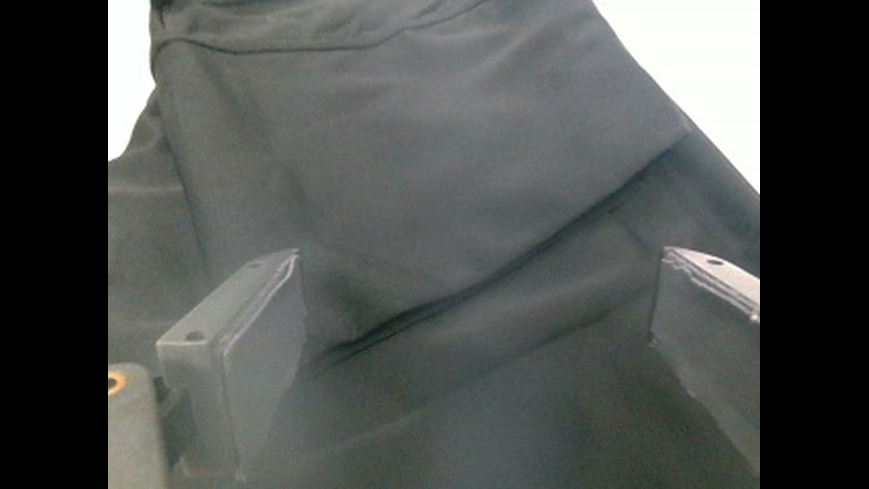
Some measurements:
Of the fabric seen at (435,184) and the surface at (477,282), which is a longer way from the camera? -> the fabric seen at (435,184)
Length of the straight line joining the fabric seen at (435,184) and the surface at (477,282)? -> 4.0 cm
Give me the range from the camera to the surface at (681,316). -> 8.0 cm
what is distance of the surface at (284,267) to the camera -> 8.8 cm
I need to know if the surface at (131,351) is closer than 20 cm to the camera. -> yep
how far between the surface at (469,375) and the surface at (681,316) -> 4.6 cm
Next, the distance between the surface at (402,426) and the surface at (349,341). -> 2.4 cm
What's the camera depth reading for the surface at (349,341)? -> 10.9 cm
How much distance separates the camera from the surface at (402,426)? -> 9.7 cm
